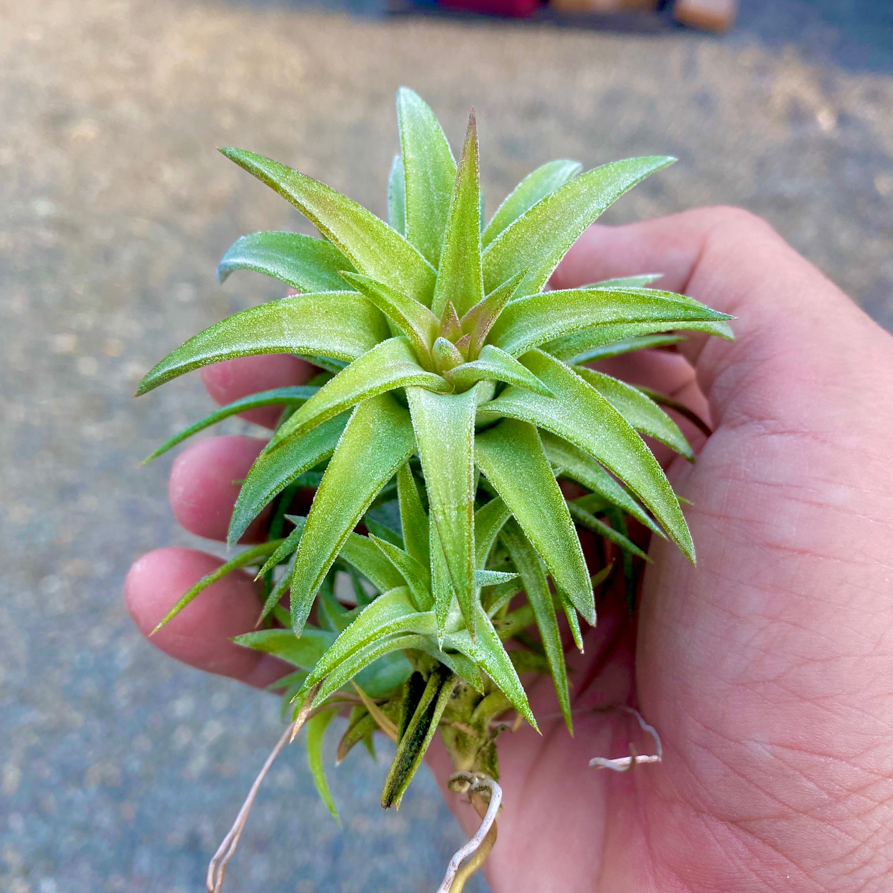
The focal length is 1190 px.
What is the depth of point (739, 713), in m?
0.187
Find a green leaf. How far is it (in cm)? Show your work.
Position in the image: (281, 334)
Edges: (140, 382), (379, 312)
Size in pixels = sqrt((379 - 140)^2 + (382 - 312)^2) = 249 px
Actual size ≈ 3.3 cm
Distance = focal length * actual size / size in pixels = 1190 * 3.3 / 249 = 15.8 cm
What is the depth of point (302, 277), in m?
0.172
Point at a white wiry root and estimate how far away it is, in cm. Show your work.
Position in the image: (633, 755)
Edges: (596, 768), (656, 731)
Size in pixels = sqrt((656 - 596)^2 + (768 - 731)^2) = 70 px
Actual size ≈ 1.1 cm
Distance = focal length * actual size / size in pixels = 1190 * 1.1 / 70 = 18.7 cm
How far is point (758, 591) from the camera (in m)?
0.188
